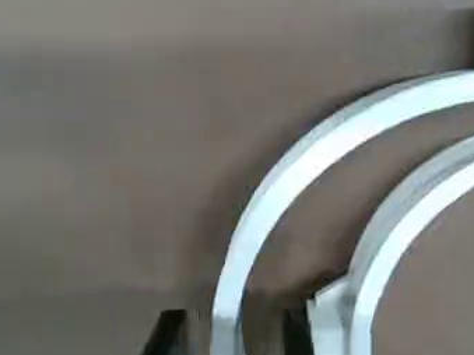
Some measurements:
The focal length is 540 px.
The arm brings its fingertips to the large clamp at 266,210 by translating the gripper 1 cm to the right, 4 cm up and 0 cm back.
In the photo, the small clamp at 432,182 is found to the right of the gripper.
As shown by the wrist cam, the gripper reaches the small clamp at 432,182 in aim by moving up.
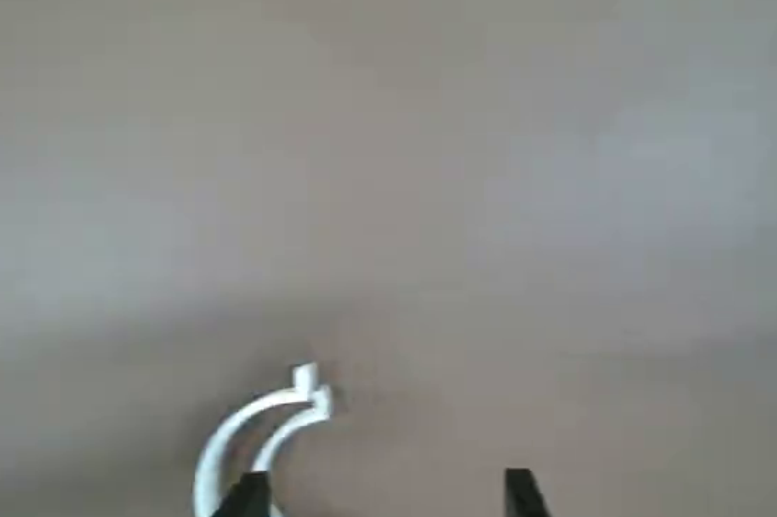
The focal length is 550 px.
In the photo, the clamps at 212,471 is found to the left of the gripper.
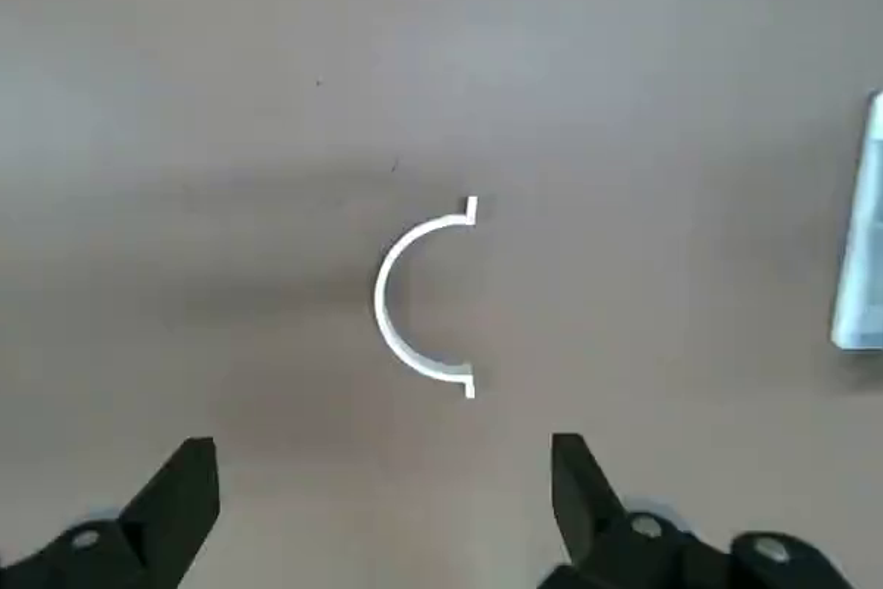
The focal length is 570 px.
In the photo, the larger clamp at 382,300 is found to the left of the gripper.
